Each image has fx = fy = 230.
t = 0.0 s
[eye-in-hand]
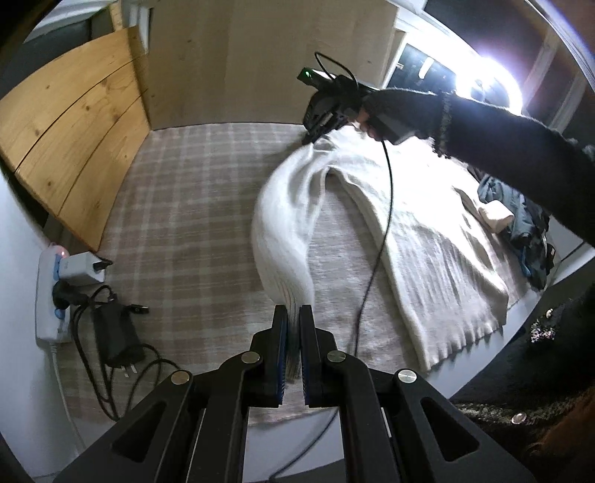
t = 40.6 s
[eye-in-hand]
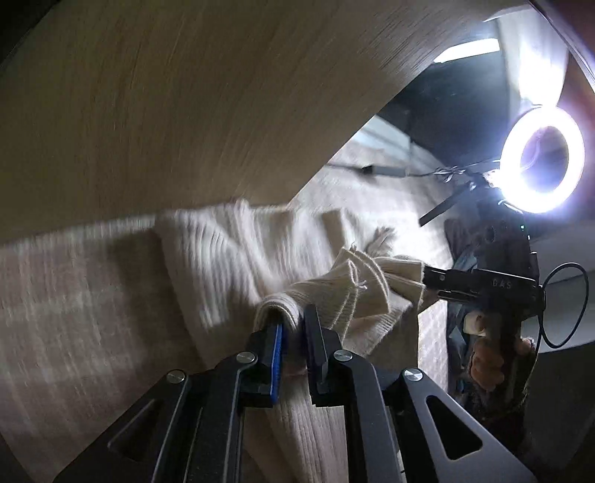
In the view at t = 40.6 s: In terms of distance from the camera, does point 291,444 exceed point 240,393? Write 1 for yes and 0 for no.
1
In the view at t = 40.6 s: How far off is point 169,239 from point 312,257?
0.121 meters
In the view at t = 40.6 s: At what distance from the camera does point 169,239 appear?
0.124 meters
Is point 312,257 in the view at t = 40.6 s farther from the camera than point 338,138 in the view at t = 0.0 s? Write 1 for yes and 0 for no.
0
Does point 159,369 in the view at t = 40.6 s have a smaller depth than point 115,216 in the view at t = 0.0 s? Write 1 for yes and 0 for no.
1
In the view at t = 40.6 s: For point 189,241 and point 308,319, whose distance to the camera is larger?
Point 189,241
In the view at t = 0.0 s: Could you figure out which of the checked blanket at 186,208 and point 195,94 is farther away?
Point 195,94
